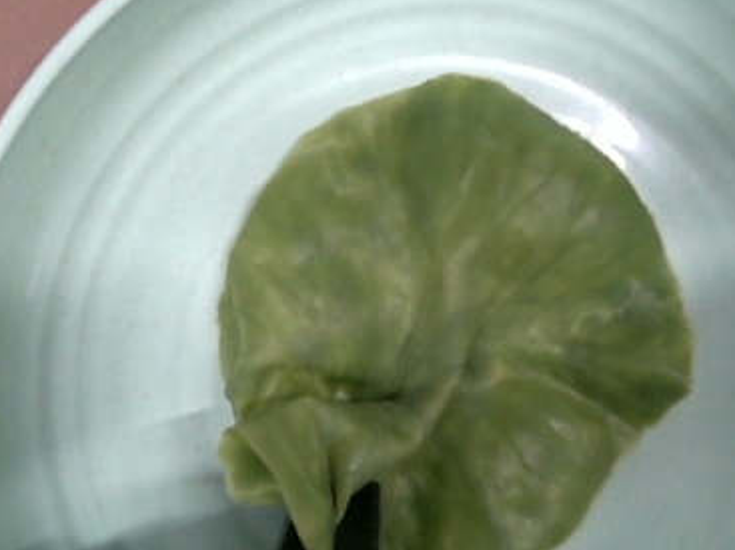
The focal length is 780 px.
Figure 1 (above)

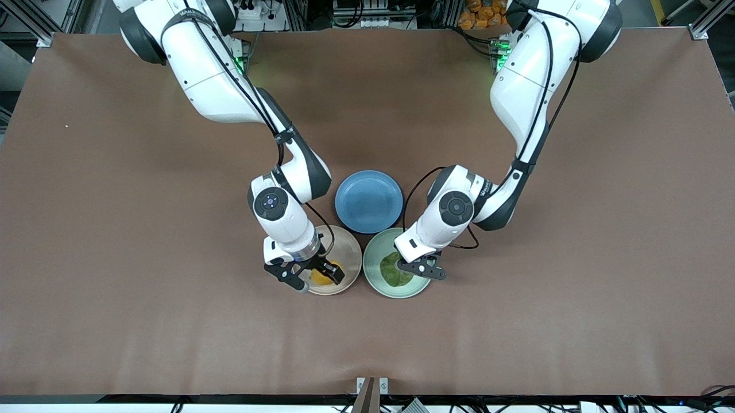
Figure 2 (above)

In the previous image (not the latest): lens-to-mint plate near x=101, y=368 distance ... 15.0 cm
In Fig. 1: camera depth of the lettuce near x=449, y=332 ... 14.6 cm
